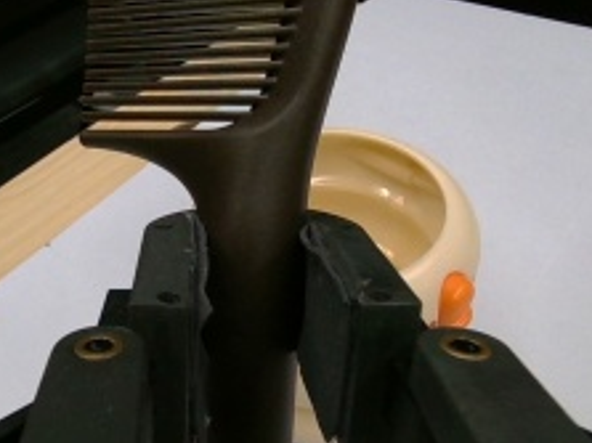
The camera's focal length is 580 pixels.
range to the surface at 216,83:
10.0 centimeters.
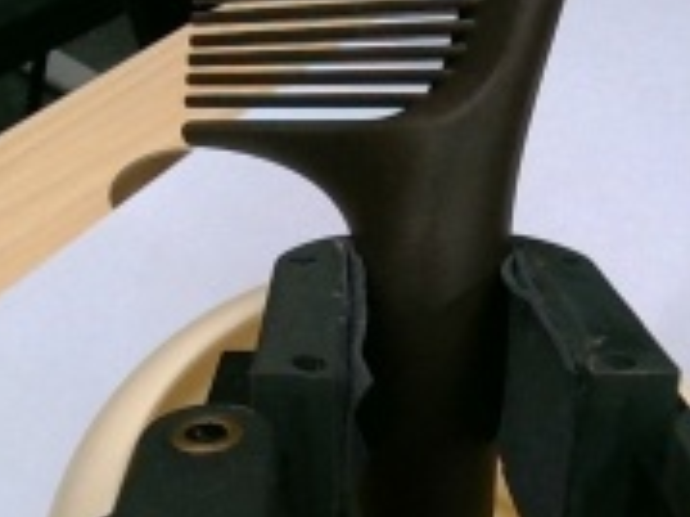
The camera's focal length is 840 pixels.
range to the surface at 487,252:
10.0 centimeters.
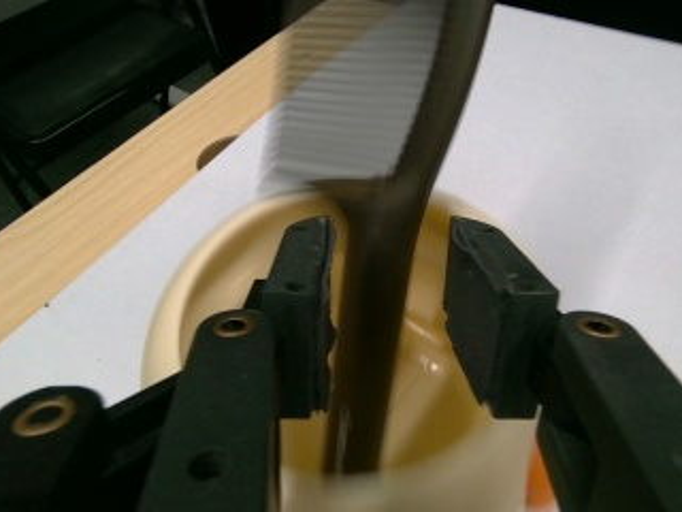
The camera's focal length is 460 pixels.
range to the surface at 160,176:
32.4 centimeters.
